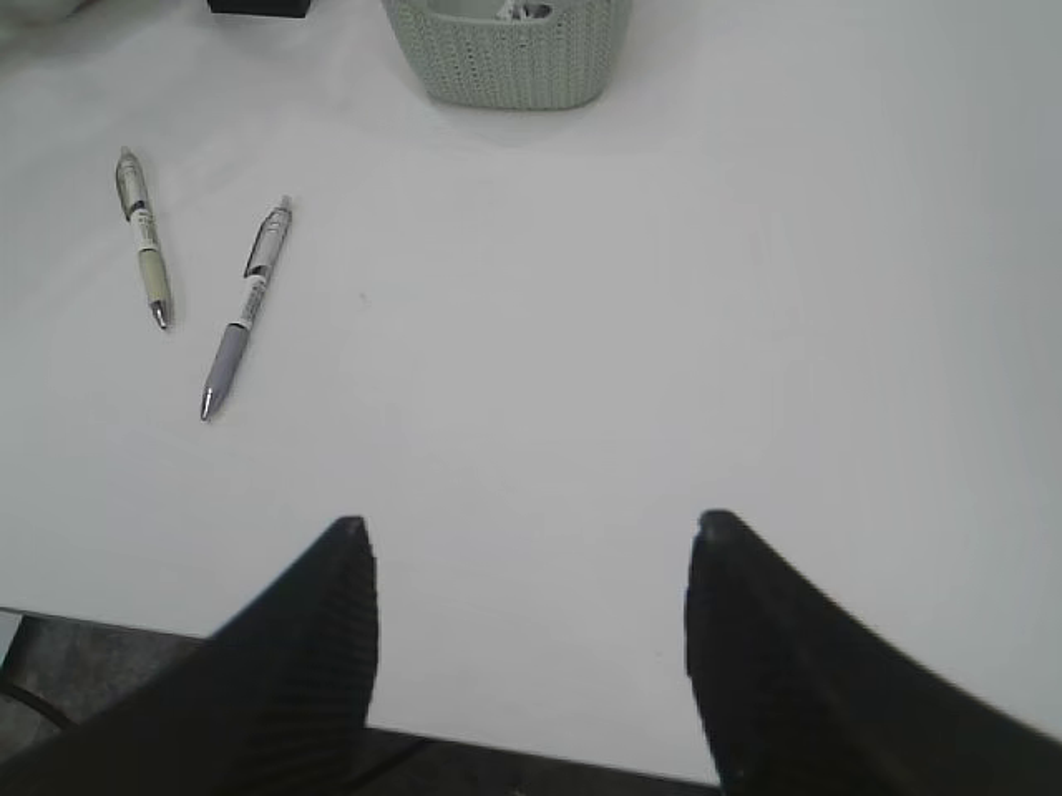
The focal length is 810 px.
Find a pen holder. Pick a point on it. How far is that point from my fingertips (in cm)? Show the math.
Where the fingertips would meet: pixel (526, 537), depth ≈ 12.1 cm
Pen holder: pixel (548, 62), depth ≈ 47.9 cm
Ahead = object depth - fingertip depth = 47.9 - 12.1 = 35.8 cm
Right of the fingertips ≈ 1.0 cm
Down from the fingertips ≈ -20.4 cm
Distance = sqrt(ahead^2 + right^2 + down^2) = sqrt(35.8^2 + 1.0^2 + (-20.4)^2) = 41.2 cm
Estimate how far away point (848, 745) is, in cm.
6.6
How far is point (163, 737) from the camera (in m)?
0.07
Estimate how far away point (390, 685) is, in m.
0.36
